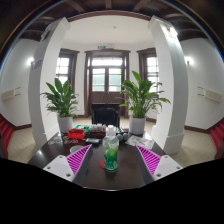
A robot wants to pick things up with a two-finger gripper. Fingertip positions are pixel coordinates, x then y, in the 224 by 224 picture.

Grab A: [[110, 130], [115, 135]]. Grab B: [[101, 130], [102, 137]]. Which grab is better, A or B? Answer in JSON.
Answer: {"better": "A", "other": "misses"}

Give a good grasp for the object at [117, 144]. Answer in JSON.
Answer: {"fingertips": [[103, 131], [118, 134]]}

